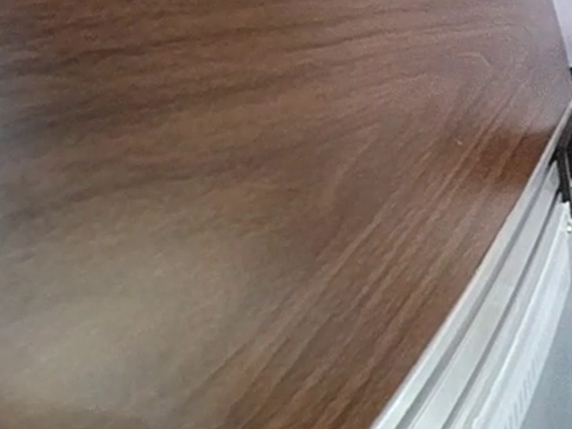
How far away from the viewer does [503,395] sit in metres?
0.276

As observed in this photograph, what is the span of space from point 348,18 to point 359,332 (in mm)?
104

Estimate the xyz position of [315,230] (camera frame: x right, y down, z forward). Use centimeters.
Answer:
(0.8, 0.4, 14.8)

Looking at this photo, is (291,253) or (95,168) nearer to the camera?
(95,168)

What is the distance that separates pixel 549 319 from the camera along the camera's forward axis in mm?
371

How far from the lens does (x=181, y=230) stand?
112mm

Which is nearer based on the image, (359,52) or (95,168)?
(95,168)

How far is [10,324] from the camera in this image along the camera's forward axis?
80 millimetres

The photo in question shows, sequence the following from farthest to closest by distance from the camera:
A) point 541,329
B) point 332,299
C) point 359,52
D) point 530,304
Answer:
1. point 541,329
2. point 530,304
3. point 359,52
4. point 332,299

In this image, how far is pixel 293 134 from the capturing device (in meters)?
0.144

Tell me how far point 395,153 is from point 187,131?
0.315 feet

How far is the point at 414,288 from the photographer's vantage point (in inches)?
7.63

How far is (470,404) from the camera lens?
238 mm

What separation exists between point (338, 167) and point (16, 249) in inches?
3.97

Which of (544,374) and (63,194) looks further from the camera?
(544,374)

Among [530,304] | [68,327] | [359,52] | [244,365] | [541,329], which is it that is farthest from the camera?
[541,329]

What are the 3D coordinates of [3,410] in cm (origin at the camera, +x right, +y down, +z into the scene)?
(-4.8, 3.3, 7.7)

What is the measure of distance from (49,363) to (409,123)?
0.159m

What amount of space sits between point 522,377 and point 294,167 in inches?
9.92

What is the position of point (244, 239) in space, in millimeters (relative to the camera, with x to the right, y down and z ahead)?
(-10, 6, 126)

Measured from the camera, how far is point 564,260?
0.425 metres

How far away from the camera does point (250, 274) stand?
0.127 m

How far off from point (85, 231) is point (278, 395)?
68 mm
